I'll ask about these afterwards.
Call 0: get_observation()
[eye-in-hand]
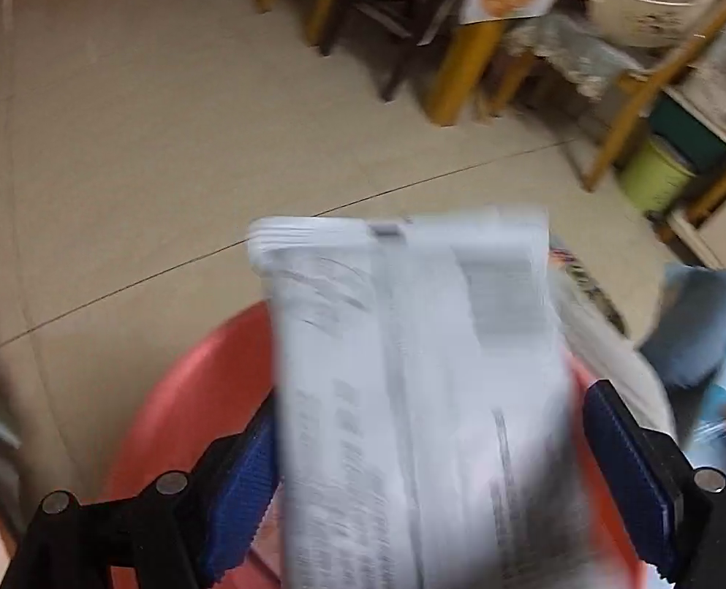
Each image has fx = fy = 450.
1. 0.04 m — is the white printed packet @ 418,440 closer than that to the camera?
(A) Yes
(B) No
B
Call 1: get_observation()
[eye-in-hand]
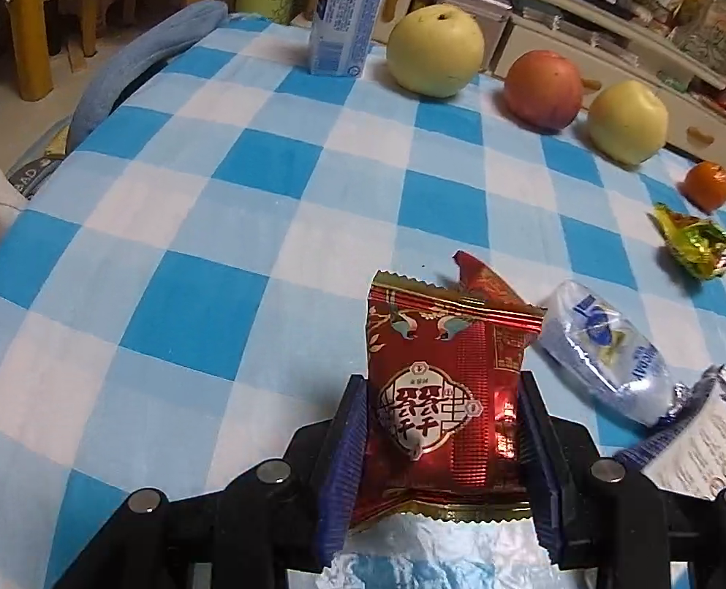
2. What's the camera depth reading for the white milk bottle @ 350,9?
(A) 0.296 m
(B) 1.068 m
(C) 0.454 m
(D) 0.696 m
A
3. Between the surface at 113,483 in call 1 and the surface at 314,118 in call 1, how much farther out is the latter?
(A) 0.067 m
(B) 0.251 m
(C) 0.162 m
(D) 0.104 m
C
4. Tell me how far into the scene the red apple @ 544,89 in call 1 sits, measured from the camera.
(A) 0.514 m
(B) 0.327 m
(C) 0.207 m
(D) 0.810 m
B
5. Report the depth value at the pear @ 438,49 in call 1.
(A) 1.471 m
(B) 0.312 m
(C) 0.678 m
B
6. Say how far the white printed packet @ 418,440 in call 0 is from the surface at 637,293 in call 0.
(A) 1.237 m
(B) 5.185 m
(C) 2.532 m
A
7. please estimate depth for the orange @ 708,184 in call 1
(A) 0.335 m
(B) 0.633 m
A
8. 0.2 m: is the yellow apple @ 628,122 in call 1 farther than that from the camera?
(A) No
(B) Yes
B
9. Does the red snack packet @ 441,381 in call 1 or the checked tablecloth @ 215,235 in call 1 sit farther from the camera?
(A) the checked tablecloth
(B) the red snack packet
A
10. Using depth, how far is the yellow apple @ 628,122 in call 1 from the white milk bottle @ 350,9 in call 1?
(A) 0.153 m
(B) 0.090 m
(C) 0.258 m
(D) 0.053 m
C
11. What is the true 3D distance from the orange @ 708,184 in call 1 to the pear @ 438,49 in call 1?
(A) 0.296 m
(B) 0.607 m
A
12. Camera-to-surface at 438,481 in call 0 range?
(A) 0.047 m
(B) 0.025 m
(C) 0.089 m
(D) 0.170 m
C
